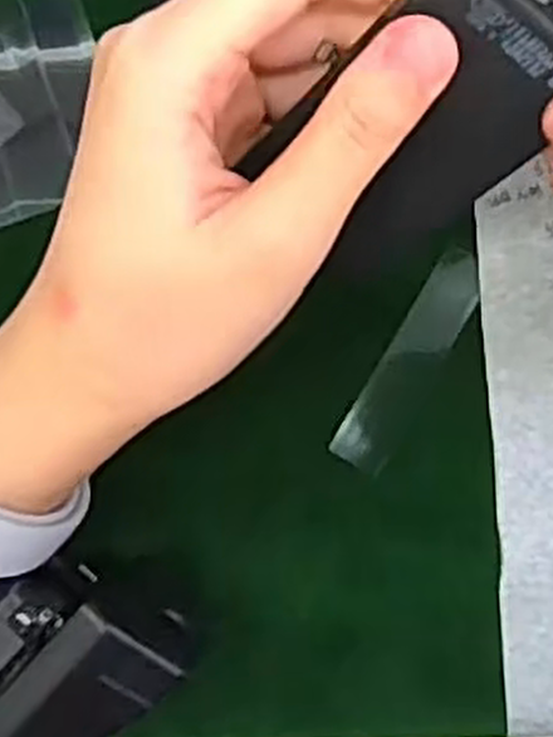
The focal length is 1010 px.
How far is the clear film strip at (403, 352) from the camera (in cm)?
29.3
